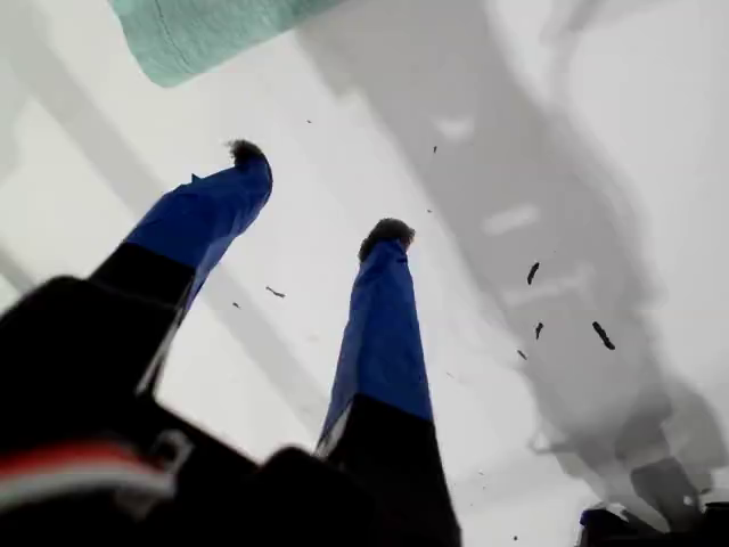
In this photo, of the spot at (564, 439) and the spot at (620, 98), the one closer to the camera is the spot at (620, 98).
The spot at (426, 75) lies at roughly 19.7 cm from the camera.
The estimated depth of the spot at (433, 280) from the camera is 25.0 cm.
